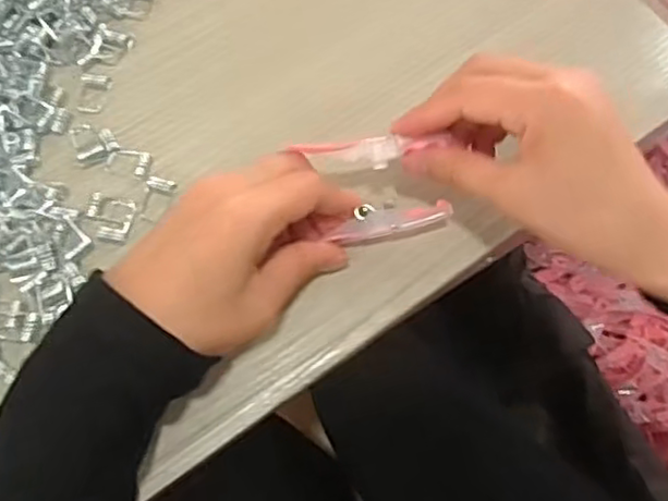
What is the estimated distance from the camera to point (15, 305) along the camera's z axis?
1.164ft

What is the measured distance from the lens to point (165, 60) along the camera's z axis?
0.401m

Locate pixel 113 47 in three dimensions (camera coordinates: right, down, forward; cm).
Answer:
(-12.6, -11.8, 39.7)

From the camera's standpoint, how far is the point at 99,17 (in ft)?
1.307

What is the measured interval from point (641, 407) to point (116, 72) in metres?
0.646

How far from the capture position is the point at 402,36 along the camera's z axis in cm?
40.7

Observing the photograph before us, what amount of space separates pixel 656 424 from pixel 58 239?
65.7 cm

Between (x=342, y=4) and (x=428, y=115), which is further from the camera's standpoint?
(x=342, y=4)

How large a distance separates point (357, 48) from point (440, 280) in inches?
5.82

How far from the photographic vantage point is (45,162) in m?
0.375

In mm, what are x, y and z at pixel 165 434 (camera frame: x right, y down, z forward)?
(-76, 81, 343)

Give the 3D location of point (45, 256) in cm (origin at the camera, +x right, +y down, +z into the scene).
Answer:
(-14.2, 0.0, 36.0)

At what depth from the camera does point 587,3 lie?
0.402 metres

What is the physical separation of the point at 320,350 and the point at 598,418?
422 millimetres

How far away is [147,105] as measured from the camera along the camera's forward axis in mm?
391

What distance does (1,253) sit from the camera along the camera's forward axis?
0.359m

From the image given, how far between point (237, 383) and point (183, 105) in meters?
0.157

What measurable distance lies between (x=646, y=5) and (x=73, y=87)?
0.337m

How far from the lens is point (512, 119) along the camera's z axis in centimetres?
28.6
